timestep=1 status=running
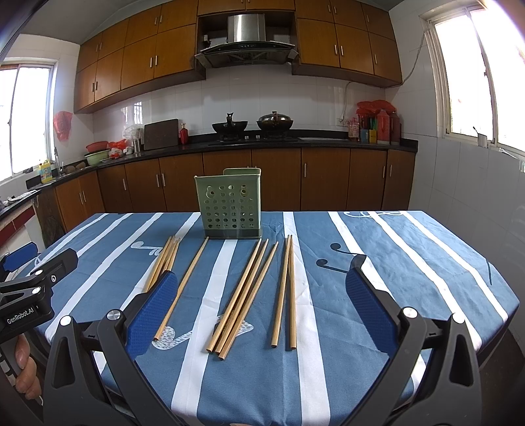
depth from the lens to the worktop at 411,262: 31.3 cm
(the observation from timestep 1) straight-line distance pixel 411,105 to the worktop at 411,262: 191.5 cm
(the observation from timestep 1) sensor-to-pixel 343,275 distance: 30.9 cm
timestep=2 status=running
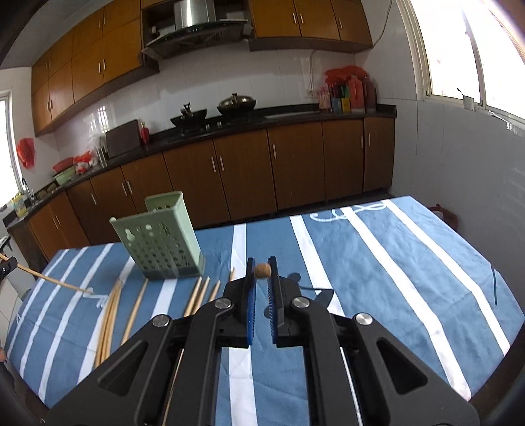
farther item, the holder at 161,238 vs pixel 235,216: pixel 235,216
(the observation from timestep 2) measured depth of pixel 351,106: 152.1 cm
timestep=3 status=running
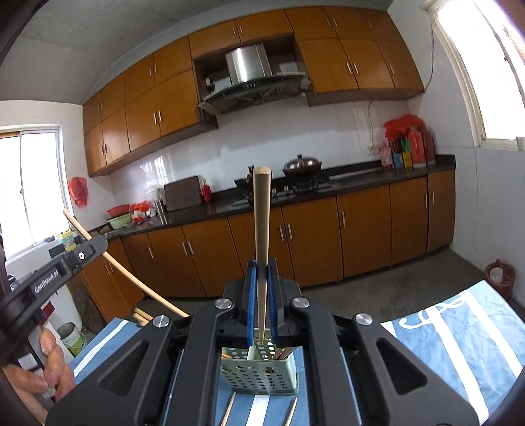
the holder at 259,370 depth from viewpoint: 22.8 cm
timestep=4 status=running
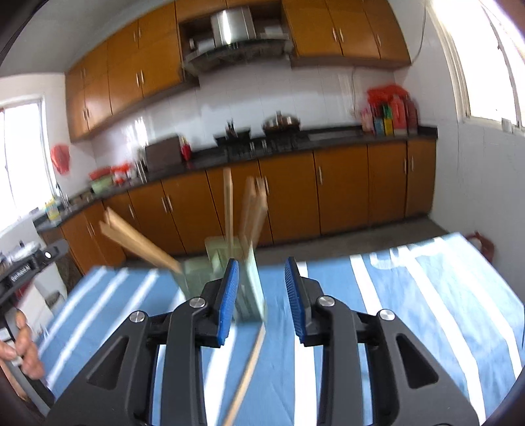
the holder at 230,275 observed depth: 10.0 cm
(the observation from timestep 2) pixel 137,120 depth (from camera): 152.5 cm
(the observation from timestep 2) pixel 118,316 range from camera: 25.3 cm
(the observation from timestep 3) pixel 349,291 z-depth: 132.1 cm
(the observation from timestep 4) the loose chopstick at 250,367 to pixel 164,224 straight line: 152.4 cm
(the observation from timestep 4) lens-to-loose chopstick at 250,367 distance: 23.5 cm
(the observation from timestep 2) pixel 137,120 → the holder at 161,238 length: 186.1 cm
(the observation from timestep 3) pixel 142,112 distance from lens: 144.3 cm
